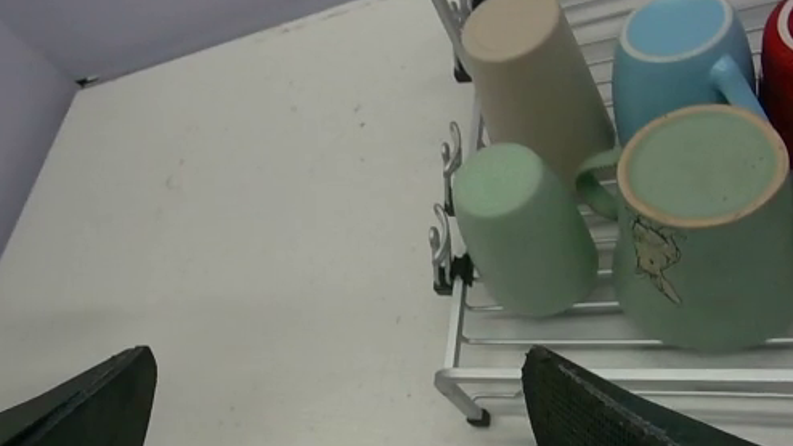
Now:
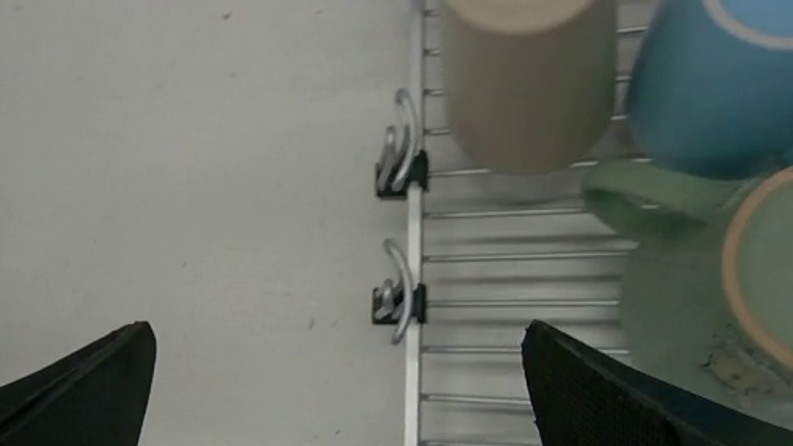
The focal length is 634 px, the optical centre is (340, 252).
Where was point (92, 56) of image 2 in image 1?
[270, 154]
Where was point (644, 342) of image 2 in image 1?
[623, 284]
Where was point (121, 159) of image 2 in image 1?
[280, 216]
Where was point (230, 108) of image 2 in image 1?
[358, 180]
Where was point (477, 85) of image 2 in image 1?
[495, 108]
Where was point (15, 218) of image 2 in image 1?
[202, 257]
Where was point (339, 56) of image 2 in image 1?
[436, 143]
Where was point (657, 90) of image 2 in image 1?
[621, 115]
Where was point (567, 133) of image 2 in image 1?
[566, 149]
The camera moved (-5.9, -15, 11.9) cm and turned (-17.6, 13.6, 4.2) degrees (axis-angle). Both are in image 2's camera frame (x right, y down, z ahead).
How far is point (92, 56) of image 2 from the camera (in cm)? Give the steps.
Match in image 1: (270, 154)
Lens distortion: small
Without the rotation = (270, 154) rotated by (17.6, -13.6, -4.2) degrees = (76, -64)
Shift in y = -64 - 56 = -120 px
Pixels from centre = -64 - 252 = -316 px
Depth = (focal length × move down - pixels from centre × move ahead) / shift = (634 × (-15) - (-316) × 11.9) / (-120) = (-9510 - (-3760.4)) / (-120) = -5749.6 / (-120) = 47.9 cm
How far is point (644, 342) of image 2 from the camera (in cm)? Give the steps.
Match in image 1: (623, 284)
Lens distortion: small
Without the rotation = (623, 284) rotated by (17.6, -13.6, -4.2) degrees = (457, 75)
Shift in y = 75 - 342 = -267 px
Pixels from centre = 75 - 252 = -177 px
Depth = (focal length × move down - pixels from centre × move ahead) / shift = (634 × (-15) - (-177) × 11.9) / (-267) = (-9510 - (-2106.3)) / (-267) = -7403.7 / (-267) = 27.7 cm
